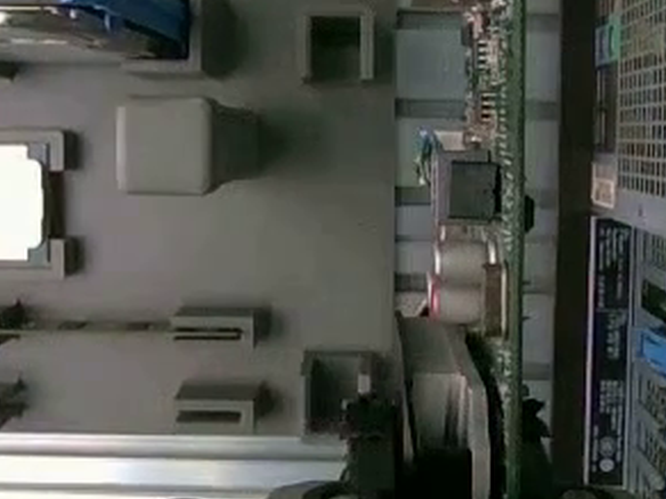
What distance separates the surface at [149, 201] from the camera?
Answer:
41.1 cm
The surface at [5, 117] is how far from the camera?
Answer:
41.0 cm
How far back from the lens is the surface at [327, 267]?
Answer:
41.1 cm
